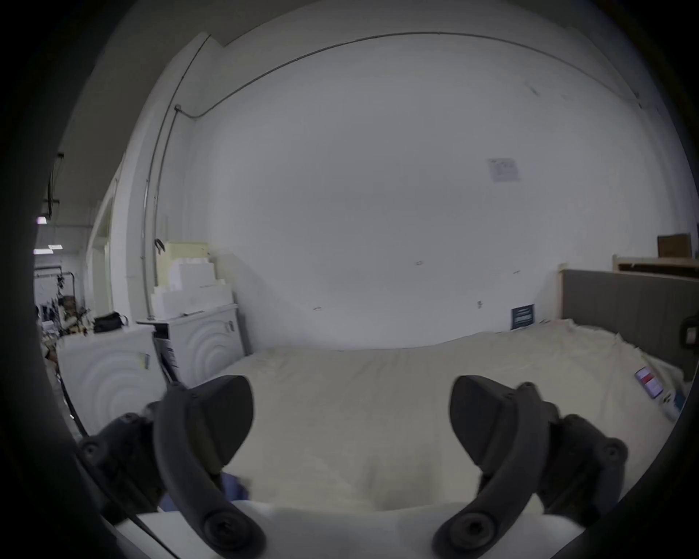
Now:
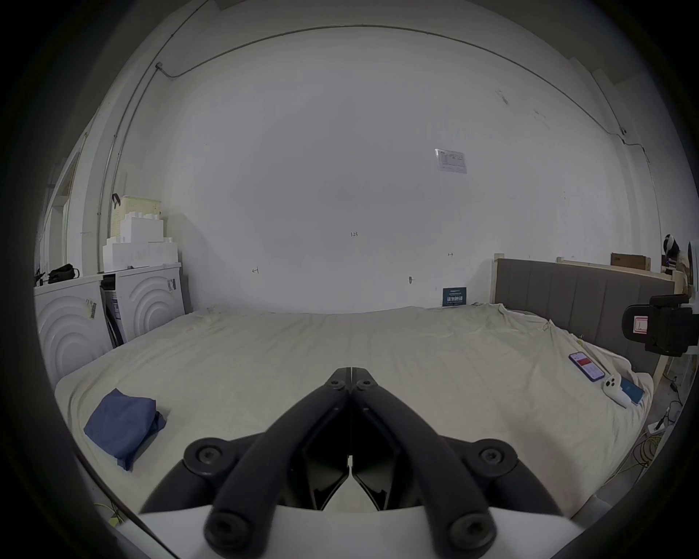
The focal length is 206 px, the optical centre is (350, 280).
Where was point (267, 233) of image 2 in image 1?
[326, 269]
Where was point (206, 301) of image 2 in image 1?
[267, 342]
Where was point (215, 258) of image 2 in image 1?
[273, 297]
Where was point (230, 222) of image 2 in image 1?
[284, 261]
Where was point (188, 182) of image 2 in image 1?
[233, 221]
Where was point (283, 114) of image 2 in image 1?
[321, 141]
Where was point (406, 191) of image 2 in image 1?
[465, 211]
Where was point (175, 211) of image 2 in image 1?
[223, 252]
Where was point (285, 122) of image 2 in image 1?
[326, 150]
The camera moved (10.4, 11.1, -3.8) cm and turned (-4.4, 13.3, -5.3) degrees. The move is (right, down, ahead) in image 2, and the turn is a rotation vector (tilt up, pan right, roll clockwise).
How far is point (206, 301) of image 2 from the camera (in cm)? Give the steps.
Same point in image 1: (267, 342)
Lens distortion: too large to triangulate
Depth: about 128.5 cm
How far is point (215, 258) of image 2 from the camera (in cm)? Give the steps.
Same point in image 1: (273, 297)
Lens distortion: too large to triangulate
Depth: about 124.4 cm
